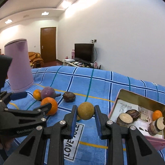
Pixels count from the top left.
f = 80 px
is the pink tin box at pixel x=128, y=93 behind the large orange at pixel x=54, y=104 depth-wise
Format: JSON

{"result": true}

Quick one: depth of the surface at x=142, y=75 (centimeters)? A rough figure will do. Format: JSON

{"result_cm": 95}

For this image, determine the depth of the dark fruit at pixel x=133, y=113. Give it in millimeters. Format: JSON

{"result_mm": 155}

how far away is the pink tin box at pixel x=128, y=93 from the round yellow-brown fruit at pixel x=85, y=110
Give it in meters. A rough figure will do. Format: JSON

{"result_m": 0.19}

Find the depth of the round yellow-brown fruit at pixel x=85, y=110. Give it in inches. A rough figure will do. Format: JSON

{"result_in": 4}

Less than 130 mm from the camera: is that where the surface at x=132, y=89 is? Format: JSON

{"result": false}

